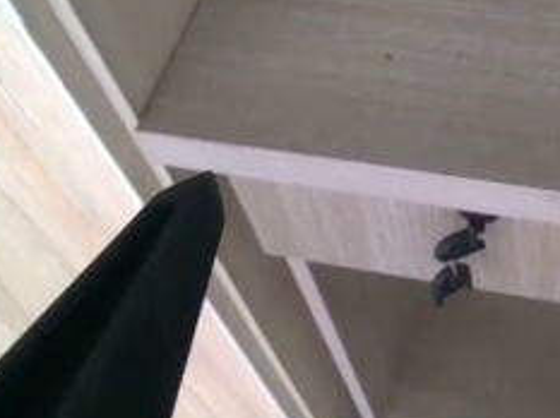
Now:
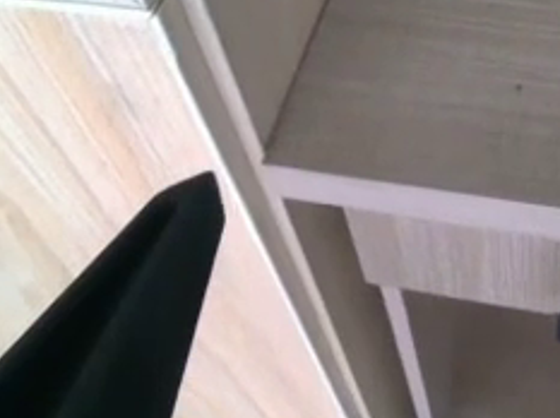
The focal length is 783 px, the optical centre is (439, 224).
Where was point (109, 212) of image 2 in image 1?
[0, 183]
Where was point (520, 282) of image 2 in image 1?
[406, 250]
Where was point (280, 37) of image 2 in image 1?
[152, 8]
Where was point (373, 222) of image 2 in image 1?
[257, 189]
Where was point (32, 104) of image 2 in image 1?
out of view
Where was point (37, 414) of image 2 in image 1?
on the gripper
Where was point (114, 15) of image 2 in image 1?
out of view
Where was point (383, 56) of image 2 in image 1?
[261, 28]
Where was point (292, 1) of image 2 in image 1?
out of view
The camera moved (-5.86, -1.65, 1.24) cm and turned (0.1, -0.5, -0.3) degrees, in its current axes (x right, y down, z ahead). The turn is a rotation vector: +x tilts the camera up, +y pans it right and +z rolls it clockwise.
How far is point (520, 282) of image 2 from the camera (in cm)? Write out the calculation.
Same point in image 1: (406, 250)
Lens distortion: small
With the camera's turn undone = (406, 250) rotated by (-0.1, 0.5, 0.3) degrees = (413, 251)
Parallax in x = 413 - 520 = -107 px
Pixels from centre = 413 - 439 = -26 px
Depth = (focal length * move right - pixels from centre * move ahead) / parallax = (783 * (-5.86) - (-26) * 1.24) / (-107) = (-4588.38 - (-32.24)) / (-107) = -4556.14 / (-107) = 42.6 cm
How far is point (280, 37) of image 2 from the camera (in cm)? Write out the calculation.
Same point in image 1: (152, 8)
Lens distortion: small
With the camera's turn undone = (152, 8) rotated by (-0.1, 0.5, 0.3) degrees = (161, 9)
Parallax in x = 161 - 280 = -119 px
Pixels from centre = 161 - 439 = -278 px
Depth = (focal length * move right - pixels from centre * move ahead) / parallax = (783 * (-5.86) - (-278) * 1.24) / (-119) = (-4588.38 - (-344.72)) / (-119) = -4243.66 / (-119) = 35.7 cm
